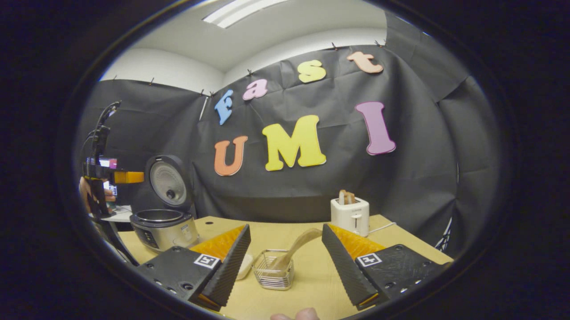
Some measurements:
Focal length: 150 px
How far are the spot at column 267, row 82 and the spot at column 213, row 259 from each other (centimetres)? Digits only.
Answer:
126.6
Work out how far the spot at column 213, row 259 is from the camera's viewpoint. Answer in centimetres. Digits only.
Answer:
6.9
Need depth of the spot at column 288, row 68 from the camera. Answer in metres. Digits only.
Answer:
0.878
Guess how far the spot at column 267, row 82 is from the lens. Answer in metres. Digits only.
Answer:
0.960
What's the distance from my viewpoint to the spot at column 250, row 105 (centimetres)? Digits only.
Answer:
100.3
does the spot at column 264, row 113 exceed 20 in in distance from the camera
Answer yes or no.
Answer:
Yes
